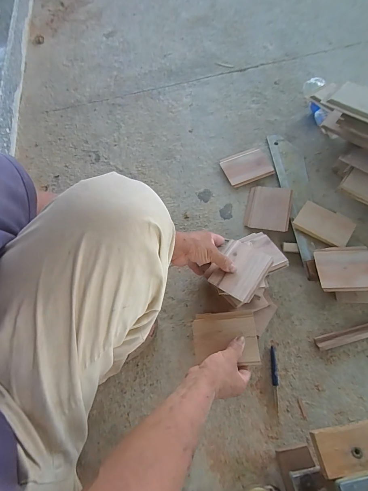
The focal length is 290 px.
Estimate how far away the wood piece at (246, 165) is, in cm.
78.8
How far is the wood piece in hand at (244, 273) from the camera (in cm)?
57.8
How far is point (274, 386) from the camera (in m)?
0.567
